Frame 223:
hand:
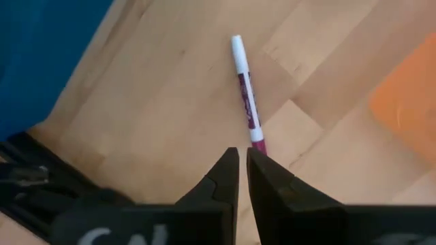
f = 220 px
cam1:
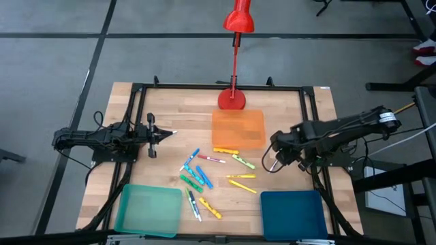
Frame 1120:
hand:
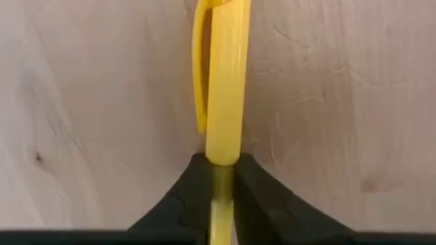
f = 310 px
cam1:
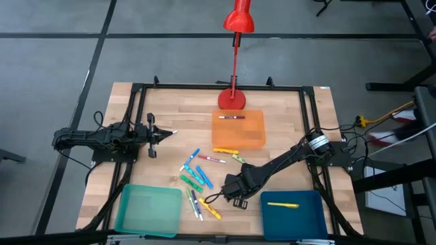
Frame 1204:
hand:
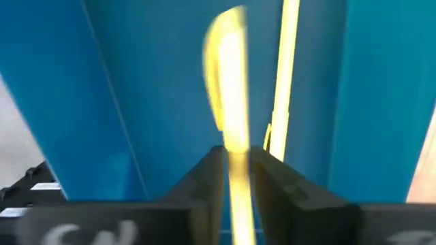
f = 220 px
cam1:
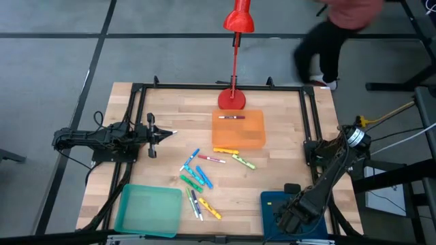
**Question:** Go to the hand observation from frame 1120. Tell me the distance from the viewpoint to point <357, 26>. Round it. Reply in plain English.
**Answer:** The depth at point <357, 26> is 9 cm.

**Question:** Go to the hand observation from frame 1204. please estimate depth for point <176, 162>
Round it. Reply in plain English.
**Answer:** Relative to the camera, point <176, 162> sits at a depth of 19 cm.

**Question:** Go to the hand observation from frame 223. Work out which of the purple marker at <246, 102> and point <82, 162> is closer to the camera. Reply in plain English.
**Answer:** Of the purple marker at <246, 102> and point <82, 162>, the one in front from the camera's view is the purple marker at <246, 102>.

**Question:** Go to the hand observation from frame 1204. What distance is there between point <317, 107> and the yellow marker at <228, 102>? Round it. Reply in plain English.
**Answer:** Between point <317, 107> and the yellow marker at <228, 102>, the distance is 9 cm.

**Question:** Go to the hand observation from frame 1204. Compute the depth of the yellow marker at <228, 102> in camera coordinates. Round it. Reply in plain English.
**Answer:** The camera sees the yellow marker at <228, 102> at a depth of 10 cm.

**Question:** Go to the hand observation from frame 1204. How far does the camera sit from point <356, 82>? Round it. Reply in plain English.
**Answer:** Looking through the camera, point <356, 82> is about 14 cm away.

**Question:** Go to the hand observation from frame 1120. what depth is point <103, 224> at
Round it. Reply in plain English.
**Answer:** The depth at point <103, 224> is 11 cm.

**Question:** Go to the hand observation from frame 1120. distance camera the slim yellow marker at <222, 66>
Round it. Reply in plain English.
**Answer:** The camera sees the slim yellow marker at <222, 66> at a depth of 9 cm.

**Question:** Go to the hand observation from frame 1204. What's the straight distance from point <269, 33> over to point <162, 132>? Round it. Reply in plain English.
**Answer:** A straight line from point <269, 33> to point <162, 132> would be 11 cm long.

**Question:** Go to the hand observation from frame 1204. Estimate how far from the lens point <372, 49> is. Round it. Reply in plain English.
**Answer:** The z-distance from the camera to point <372, 49> is 12 cm.

